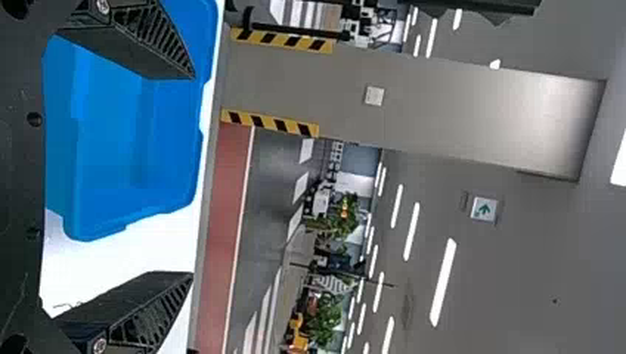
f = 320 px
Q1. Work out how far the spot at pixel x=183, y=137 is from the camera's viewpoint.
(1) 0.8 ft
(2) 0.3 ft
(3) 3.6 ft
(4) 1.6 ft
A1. 4

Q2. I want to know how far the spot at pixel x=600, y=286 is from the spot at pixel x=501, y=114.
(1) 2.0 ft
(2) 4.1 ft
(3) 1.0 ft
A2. 2

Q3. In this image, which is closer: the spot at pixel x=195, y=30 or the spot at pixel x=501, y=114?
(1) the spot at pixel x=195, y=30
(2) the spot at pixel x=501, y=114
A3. 1

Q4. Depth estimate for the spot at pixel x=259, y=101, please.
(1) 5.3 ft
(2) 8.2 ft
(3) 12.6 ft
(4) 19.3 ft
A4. 2

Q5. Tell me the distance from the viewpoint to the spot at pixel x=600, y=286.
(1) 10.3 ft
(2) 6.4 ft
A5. 2

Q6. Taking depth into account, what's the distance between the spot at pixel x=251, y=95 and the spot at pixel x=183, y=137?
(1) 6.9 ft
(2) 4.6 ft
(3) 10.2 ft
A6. 1

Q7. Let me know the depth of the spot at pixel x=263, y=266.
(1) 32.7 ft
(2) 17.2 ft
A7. 2

